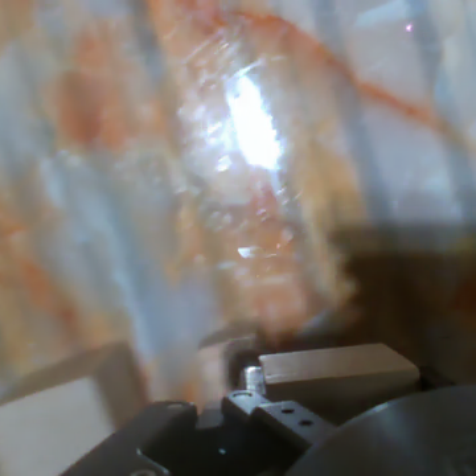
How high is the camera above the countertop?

Roughly 31.8 cm

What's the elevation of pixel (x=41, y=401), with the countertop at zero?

Roughly 6.1 cm

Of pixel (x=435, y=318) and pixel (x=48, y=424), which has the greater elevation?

Pixel (x=48, y=424)

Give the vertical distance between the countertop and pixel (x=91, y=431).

Roughly 6.1 cm

